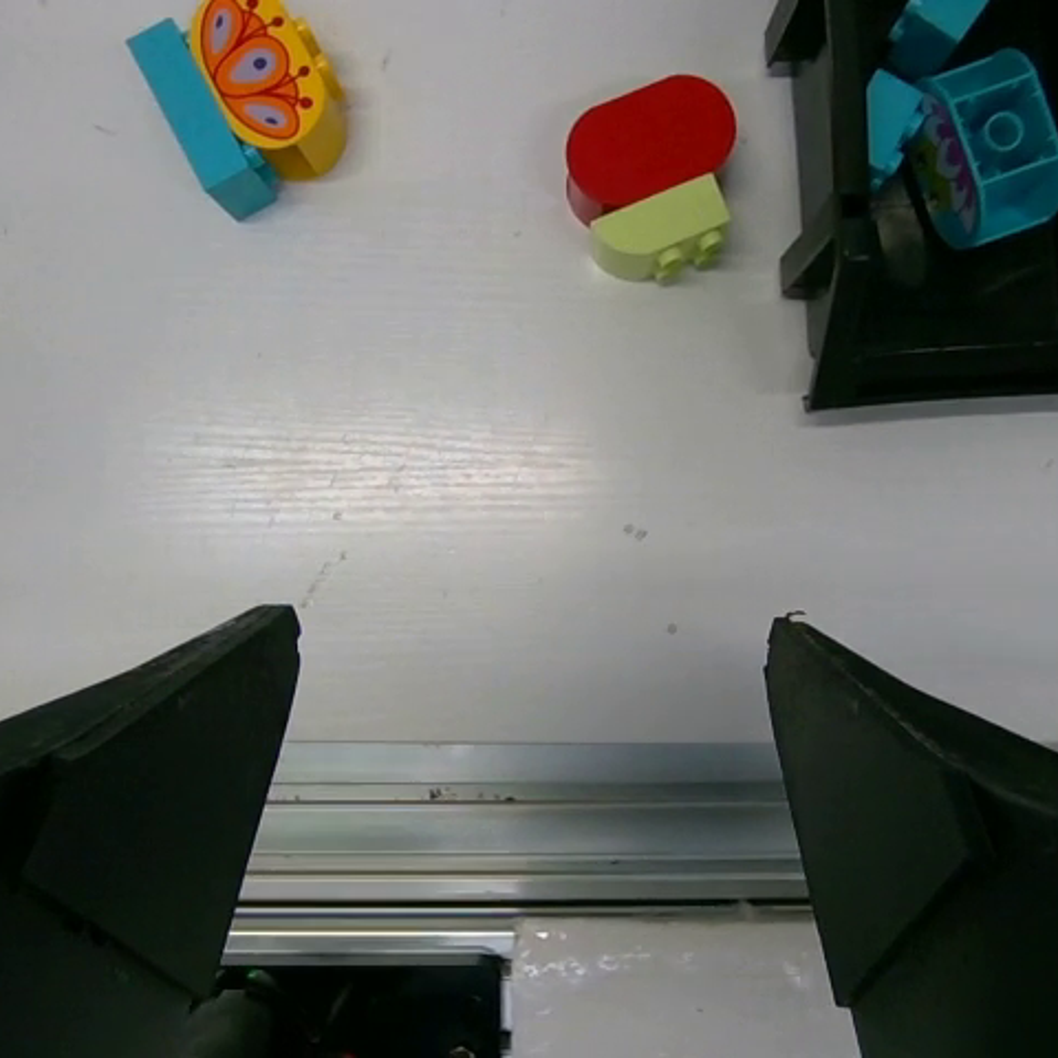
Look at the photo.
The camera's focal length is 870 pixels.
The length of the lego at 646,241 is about 0.049 metres.
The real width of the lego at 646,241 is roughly 0.031 metres.
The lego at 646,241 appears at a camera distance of 0.308 metres.
